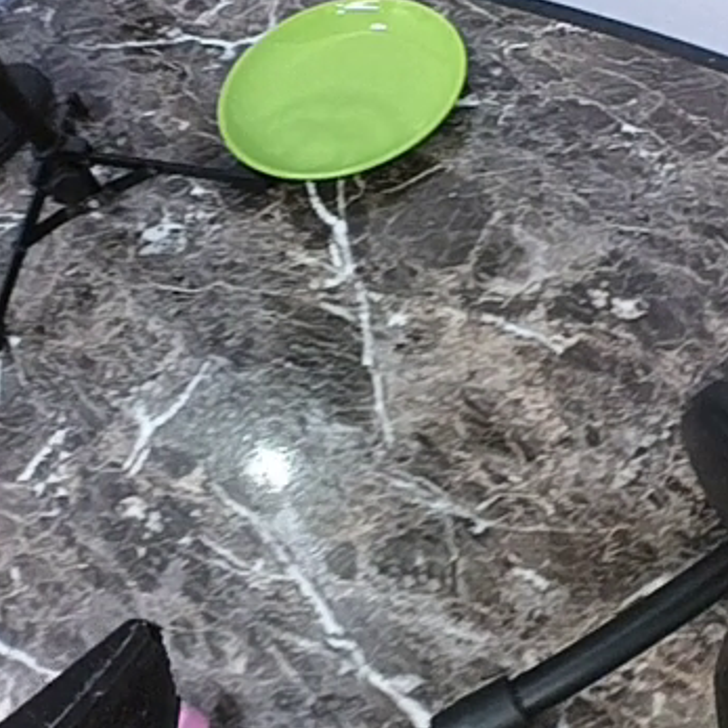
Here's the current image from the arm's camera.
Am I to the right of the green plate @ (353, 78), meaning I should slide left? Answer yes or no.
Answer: Yes.
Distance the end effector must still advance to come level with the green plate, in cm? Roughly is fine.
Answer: Approximately 37 centimetres.
